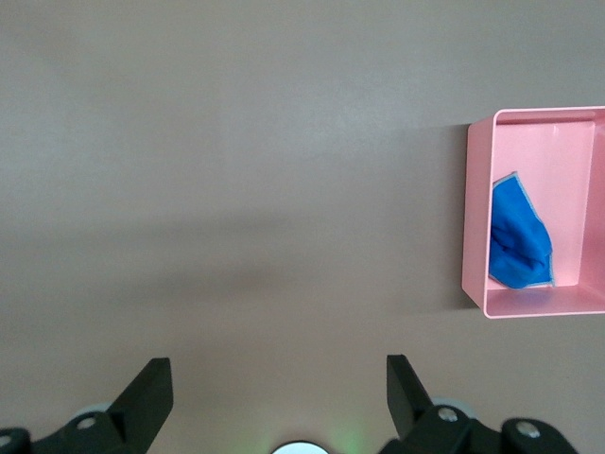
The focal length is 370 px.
The camera sees the spot at pixel (29,374) at a depth of 698 millimetres.
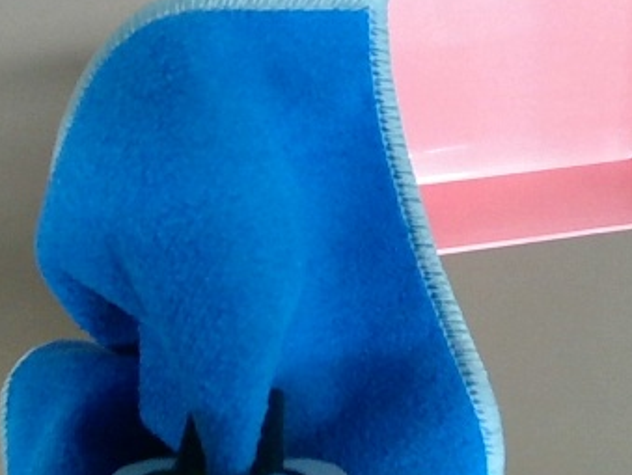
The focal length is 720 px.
The camera sees the spot at pixel (226,224) at a depth of 151 millimetres.
